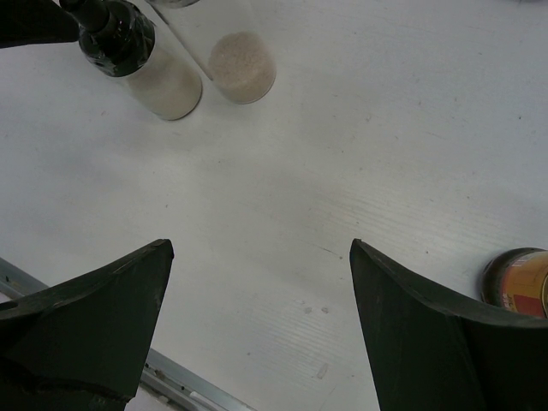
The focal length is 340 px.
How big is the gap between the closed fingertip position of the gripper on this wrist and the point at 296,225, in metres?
0.167

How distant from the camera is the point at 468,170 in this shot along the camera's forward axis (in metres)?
0.286

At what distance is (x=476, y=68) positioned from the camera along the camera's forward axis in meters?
0.298

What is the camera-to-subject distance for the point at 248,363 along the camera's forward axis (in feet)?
0.998

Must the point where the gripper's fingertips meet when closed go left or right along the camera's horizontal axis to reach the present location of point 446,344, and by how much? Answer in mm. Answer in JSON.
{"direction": "right", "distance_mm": 42}

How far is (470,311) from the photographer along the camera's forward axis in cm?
7.4

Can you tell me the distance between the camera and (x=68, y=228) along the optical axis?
376 millimetres

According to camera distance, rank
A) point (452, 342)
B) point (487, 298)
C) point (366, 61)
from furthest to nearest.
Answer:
point (366, 61) > point (487, 298) > point (452, 342)

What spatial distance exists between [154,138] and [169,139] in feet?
0.064

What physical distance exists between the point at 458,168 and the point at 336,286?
14.8 cm

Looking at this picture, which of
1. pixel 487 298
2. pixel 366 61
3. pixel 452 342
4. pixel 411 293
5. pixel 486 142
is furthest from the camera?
pixel 366 61

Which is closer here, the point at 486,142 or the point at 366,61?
the point at 486,142

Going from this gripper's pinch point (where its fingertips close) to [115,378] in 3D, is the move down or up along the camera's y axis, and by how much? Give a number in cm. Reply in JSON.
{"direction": "down", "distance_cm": 3.3}

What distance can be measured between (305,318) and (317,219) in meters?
0.090

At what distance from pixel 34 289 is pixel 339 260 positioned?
0.341 meters

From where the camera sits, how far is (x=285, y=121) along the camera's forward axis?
0.334 meters

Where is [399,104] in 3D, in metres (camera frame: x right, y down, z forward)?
(0.116, -0.098, 0.310)

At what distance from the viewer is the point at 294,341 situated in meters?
0.298

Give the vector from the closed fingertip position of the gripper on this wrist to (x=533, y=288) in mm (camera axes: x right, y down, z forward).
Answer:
(151, 27, 36)

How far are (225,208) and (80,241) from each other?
0.174 meters

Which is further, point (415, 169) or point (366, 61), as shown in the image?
point (366, 61)

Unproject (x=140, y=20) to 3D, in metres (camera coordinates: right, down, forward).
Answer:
(-0.107, -0.153, 0.266)

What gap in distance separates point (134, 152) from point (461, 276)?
0.346 metres

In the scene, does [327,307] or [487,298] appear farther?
[327,307]

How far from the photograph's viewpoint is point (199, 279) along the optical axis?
32.9cm

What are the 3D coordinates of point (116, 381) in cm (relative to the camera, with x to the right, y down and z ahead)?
(-4.7, 5.1, 9.8)

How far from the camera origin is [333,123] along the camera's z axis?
0.322 m
